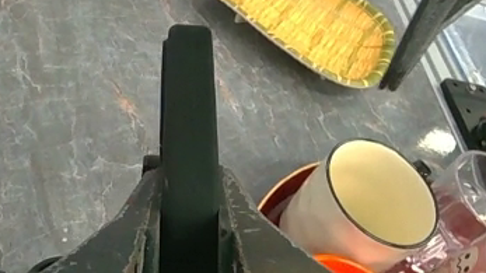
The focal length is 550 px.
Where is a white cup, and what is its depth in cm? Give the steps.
Pixel: (364, 209)
Endpoints: (315, 168), (408, 253)
Apparent size = √((408 − 315)² + (253 − 168)²) = 126 px
True size ≈ 8.1 cm
Distance from the camera = focal length × true size / apparent size = 550 × 8.1 / 126 = 35.4 cm
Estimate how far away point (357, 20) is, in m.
0.637
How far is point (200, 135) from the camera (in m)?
0.138
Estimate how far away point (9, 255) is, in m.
0.354
